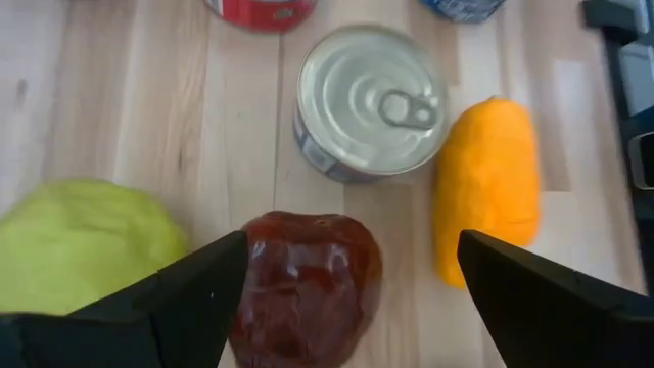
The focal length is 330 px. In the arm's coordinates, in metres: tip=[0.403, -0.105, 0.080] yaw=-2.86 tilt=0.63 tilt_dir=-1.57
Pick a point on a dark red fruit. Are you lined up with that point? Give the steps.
Dark red fruit: at (306, 281)
Going straight down, the gripper lands at: (317, 257)
Offset right in the image ≈ -0.016 m
Offset up in the image ≈ -0.012 m
Image right, in the arm's axes = (cos(yaw), sin(yaw)) = (cos(-2.86), sin(-2.86)) = (-0.961, -0.278)
Image up, in the arm's axes = (-sin(yaw), cos(yaw)) = (0.278, -0.961)
Move = offset right × image right + offset up × image up = -0.016 × (-0.961, -0.278) + (-0.012) × (0.278, -0.961) = (0.012, 0.016) m
Goal = tip + move = (0.403, -0.105) + (0.012, 0.016) = (0.415, -0.089) m
Distance to move = √(0.012² + 0.016²) = 0.02000 m
Lined up (within 0.02 m)? 0.02000 ≥ 0.02, so no
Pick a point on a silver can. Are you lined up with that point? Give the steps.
Silver can: at (373, 102)
Going straight down, the gripper lands at: (317, 257)
Offset right in the image ≈ 0.022 m
Offset up in the image ≈ 0.077 m
Image right, in the arm's axes = (cos(yaw), sin(yaw)) = (cos(-2.86), sin(-2.86)) = (-0.961, -0.278)
Image up, in the arm's axes = (-sin(yaw), cos(yaw)) = (0.278, -0.961)
Move = offset right × image right + offset up × image up = 0.022 × (-0.961, -0.278) + 0.077 × (0.278, -0.961) = (0.000, -0.080) m
Goal = tip + move = (0.403, -0.105) + (0.000, -0.080) = (0.403, -0.185) m
Distance to move = √(0.000² + (-0.080)²) = 0.080 m
Lined up (within 0.02 m)? 0.080 ≥ 0.02, so no
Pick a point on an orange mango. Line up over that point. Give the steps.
Orange mango: at (488, 184)
Going straight down, the gripper lands at: (317, 257)
Offset right in the image ≈ 0.088 m
Offset up in the image ≈ 0.037 m
Image right, in the arm's axes = (cos(yaw), sin(yaw)) = (cos(-2.86), sin(-2.86)) = (-0.961, -0.278)
Image up, in the arm's axes = (-sin(yaw), cos(yaw)) = (0.278, -0.961)
Move = offset right × image right + offset up × image up = 0.088 × (-0.961, -0.278) + 0.037 × (0.278, -0.961) = (-0.074, -0.060) m
Goal = tip + move = (0.403, -0.105) + (-0.074, -0.060) = (0.329, -0.165) m
Distance to move = √((-0.074)² + (-0.060)²) = 0.095 m
Lined up already (within 0.02 m)? 0.095 ≥ 0.02, so no
